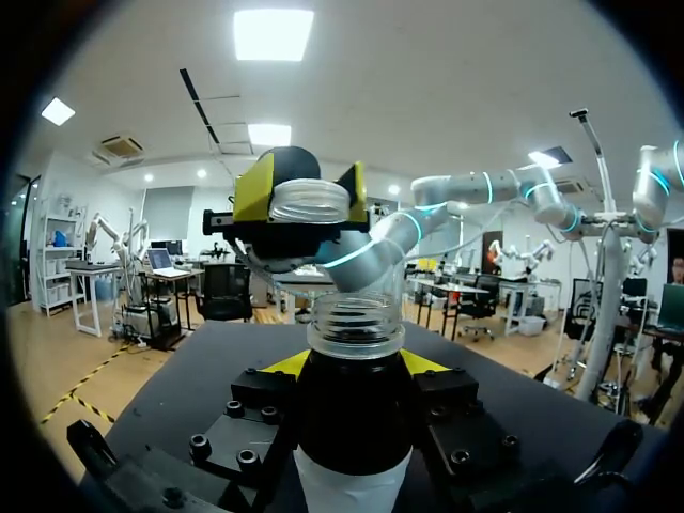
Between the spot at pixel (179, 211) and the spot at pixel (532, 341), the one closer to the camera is the spot at pixel (532, 341).
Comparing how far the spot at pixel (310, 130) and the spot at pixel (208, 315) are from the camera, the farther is the spot at pixel (310, 130).
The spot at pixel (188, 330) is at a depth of 5.8 ft.
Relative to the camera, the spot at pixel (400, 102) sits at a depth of 5.0 ft.
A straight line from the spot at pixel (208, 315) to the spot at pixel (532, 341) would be 13.0 ft long.
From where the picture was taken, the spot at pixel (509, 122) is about 4.6 ft away.
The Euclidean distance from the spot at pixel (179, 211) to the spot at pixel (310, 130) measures 9.1 ft.
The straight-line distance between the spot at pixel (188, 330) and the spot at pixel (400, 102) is 9.5 ft.
